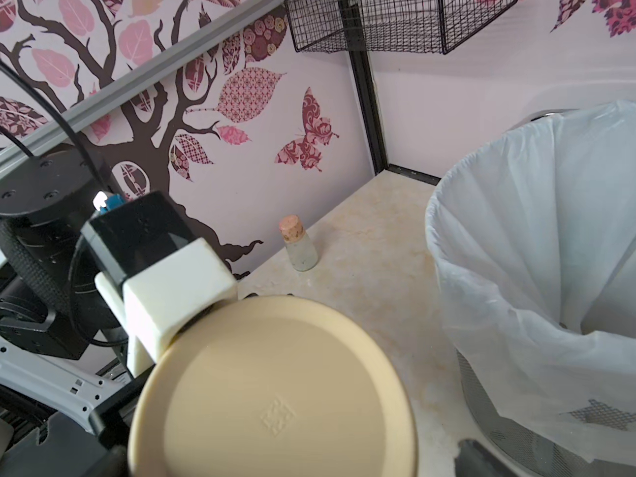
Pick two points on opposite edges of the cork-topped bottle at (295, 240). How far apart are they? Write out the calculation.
Real size ≈ 12.5 cm
Opposite edges: (284, 217), (310, 269)
Apparent size = √((310 - 284)² + (269 - 217)²) = 58 px
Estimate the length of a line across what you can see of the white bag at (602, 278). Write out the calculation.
Real size ≈ 28.8 cm
Opposite edges: (602, 106), (602, 459)
Apparent size = 459 - 106 = 353 px
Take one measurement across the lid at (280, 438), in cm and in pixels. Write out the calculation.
Real size ≈ 7.7 cm
Opposite edges: (129, 438), (415, 438)
Apparent size = 415 - 129 = 286 px
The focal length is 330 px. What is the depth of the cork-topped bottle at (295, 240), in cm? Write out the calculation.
Distance = focal length × real size / apparent size = 330 × 12.5 / 58 = 71.1 cm
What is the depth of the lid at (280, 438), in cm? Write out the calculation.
Distance = focal length × real size / apparent size = 330 × 7.7 / 286 = 8.9 cm
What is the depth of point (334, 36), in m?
0.698
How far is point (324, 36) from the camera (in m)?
0.704
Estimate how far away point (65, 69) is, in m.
0.541
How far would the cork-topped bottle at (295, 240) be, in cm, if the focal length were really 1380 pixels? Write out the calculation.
Distance = focal length × real size / apparent size = 1380 × 12.5 / 58 = 297.4 cm
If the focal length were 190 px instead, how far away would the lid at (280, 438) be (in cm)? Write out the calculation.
Distance = focal length × real size / apparent size = 190 × 7.7 / 286 = 5.1 cm
